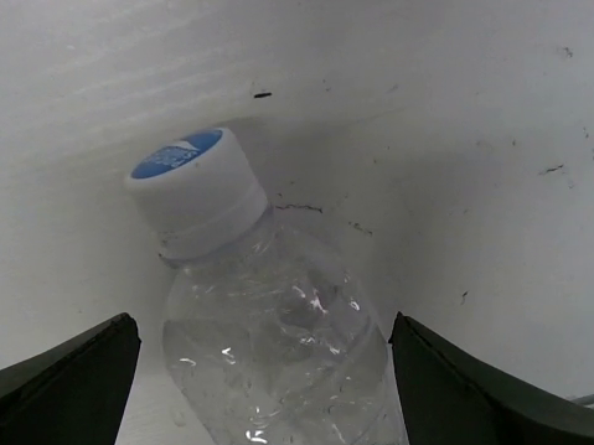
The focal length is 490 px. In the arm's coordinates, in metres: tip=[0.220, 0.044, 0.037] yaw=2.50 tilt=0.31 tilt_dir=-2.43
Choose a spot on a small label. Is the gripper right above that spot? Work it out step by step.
Small label: at (176, 154)
Spot straight below the gripper: (264, 315)
Gap right in the image ≈ -0.024 m
Gap up in the image ≈ 0.048 m
Image right, in the arm's axes = (cos(yaw), sin(yaw)) = (cos(2.50), sin(2.50)) = (-0.801, 0.598)
Image up, in the arm's axes = (-sin(yaw), cos(yaw)) = (-0.598, -0.801)
Move = gap right × image right + gap up × image up = -0.024 × (-0.801, 0.598) + 0.048 × (-0.598, -0.801) = (-0.009, -0.053) m
Target = tip + move = (0.220, 0.044) + (-0.009, -0.053) = (0.211, -0.009) m
Length of the move = √((-0.009)² + (-0.053)²) = 0.054 m
Lined up (within 0.02 m)? 0.054 ≥ 0.02, so no
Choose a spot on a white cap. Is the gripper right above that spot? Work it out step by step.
White cap: at (195, 190)
Spot straight below the gripper: (264, 315)
Gap right in the image ≈ -0.019 m
Gap up in the image ≈ 0.041 m
Image right, in the arm's axes = (cos(yaw), sin(yaw)) = (cos(2.50), sin(2.50)) = (-0.801, 0.598)
Image up, in the arm's axes = (-sin(yaw), cos(yaw)) = (-0.598, -0.801)
Move = gap right × image right + gap up × image up = -0.019 × (-0.801, 0.598) + 0.041 × (-0.598, -0.801) = (-0.009, -0.044) m
Target = tip + move = (0.220, 0.044) + (-0.009, -0.044) = (0.211, 0.000) m
Length of the move = √((-0.009)² + (-0.044)²) = 0.045 m
Lined up (within 0.02 m)? 0.045 ≥ 0.02, so no
